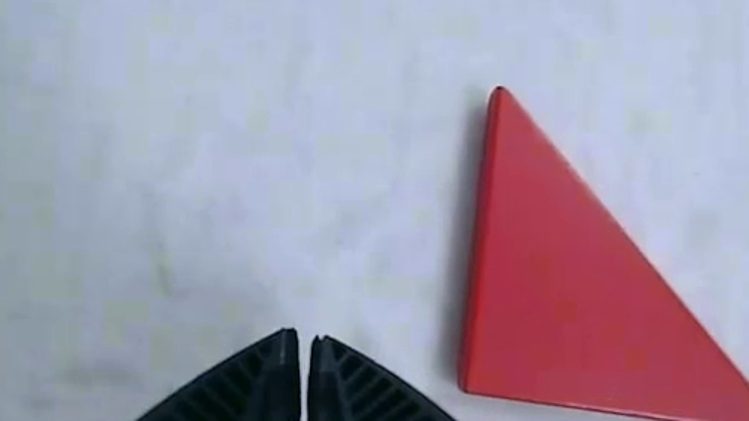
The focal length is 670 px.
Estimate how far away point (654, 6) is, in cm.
15.6
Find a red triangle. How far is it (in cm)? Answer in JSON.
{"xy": [576, 295], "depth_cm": 14.6}
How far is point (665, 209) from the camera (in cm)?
15.1
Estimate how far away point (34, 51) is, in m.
0.163
